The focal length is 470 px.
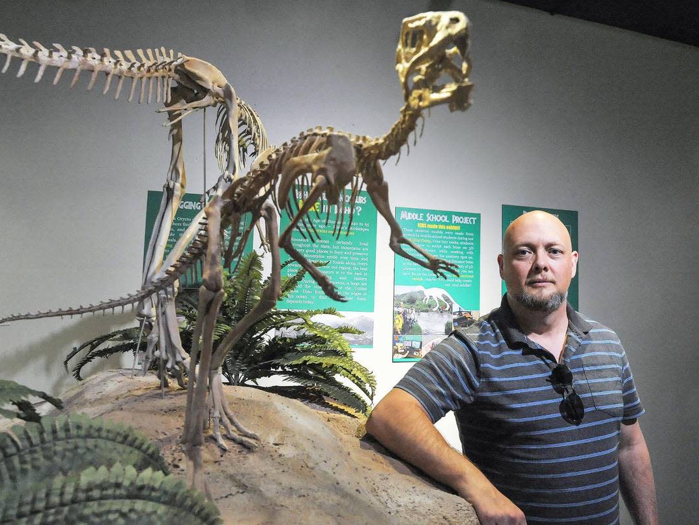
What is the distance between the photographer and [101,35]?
2784 millimetres

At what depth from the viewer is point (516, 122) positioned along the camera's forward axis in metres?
3.33

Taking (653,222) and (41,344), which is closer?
(41,344)

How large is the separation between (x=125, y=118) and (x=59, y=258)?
35.3 inches

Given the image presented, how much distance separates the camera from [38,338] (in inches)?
106

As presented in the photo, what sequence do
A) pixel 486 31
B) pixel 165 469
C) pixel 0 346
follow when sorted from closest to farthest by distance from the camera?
pixel 165 469 < pixel 0 346 < pixel 486 31

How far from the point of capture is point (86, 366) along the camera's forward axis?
2.76 metres

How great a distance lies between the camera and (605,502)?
1.48 m

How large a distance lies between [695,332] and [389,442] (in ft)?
10.9

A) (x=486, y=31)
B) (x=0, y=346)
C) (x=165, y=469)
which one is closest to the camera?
(x=165, y=469)

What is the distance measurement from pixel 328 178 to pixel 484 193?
2339 mm

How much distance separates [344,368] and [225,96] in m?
1.50

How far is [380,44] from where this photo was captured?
313cm

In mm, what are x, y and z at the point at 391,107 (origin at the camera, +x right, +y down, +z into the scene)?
(278, -1013, 3120)

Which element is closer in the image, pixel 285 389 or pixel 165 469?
pixel 165 469

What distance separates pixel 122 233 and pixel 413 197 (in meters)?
1.78

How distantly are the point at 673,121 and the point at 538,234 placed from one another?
2954 mm

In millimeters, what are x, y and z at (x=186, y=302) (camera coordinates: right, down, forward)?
(-927, 227, 2707)

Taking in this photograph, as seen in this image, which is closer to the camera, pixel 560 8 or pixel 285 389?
pixel 285 389

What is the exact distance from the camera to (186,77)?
5.79ft

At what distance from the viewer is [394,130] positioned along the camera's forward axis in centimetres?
113

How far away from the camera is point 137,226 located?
9.15ft

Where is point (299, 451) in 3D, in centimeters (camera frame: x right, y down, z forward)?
(-15, 59, 148)
